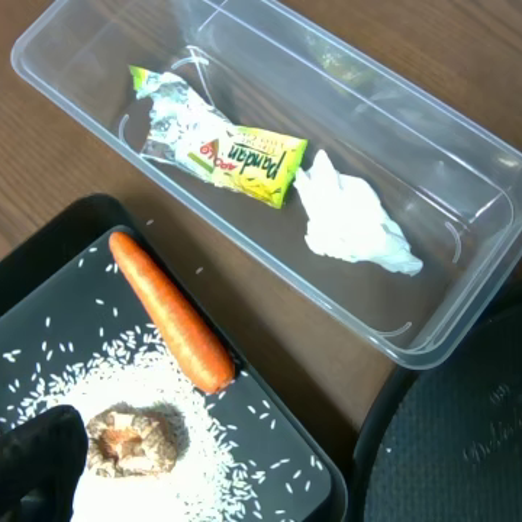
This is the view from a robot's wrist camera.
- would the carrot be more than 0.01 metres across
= yes
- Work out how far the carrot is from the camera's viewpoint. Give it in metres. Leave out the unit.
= 0.310
